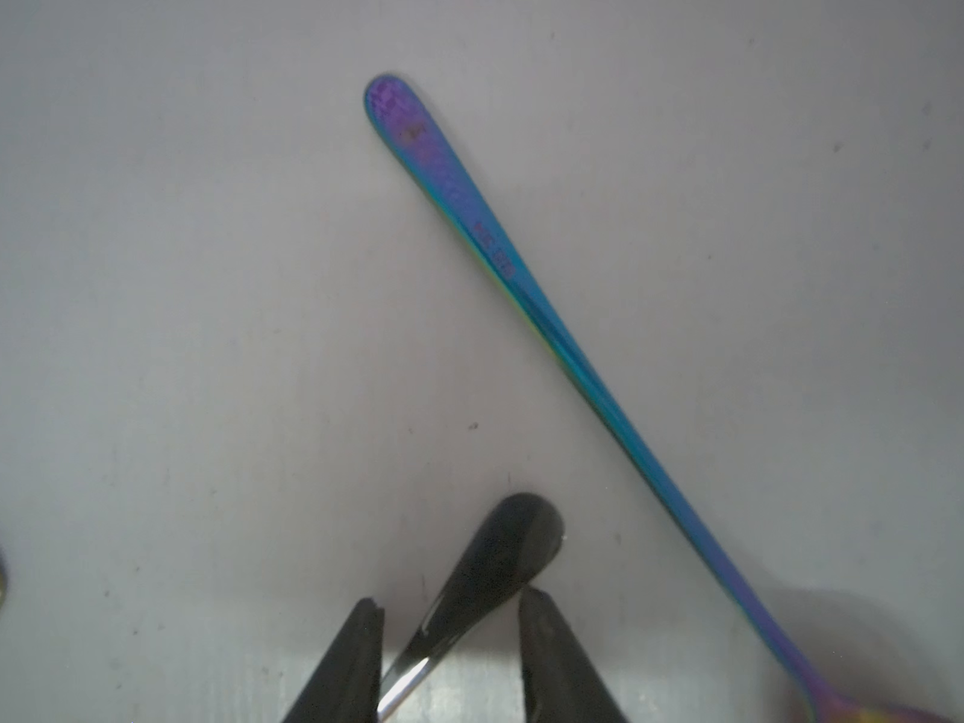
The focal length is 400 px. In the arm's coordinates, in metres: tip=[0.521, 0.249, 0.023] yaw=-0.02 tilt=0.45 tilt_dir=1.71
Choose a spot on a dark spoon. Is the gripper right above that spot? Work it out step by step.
Dark spoon: at (500, 549)
Going straight down, the gripper lands at: (429, 591)
Gap right in the image ≈ 0.017 m
Gap up in the image ≈ 0.013 m
Image right, in the arm's axes = (cos(yaw), sin(yaw)) = (cos(-0.02), sin(-0.02)) = (1.000, -0.020)
Image up, in the arm's axes = (-sin(yaw), cos(yaw)) = (0.020, 1.000)
Move = gap right · image right + gap up · image up = 0.017 · (1.000, -0.020) + 0.013 · (0.020, 1.000) = (0.017, 0.013) m
Goal = tip + move = (0.521, 0.249) + (0.017, 0.013) = (0.538, 0.262) m
Distance to move = √(0.017² + 0.013²) = 0.021 m
Lined up (within 0.02 m)? 0.021 ≥ 0.02, so no
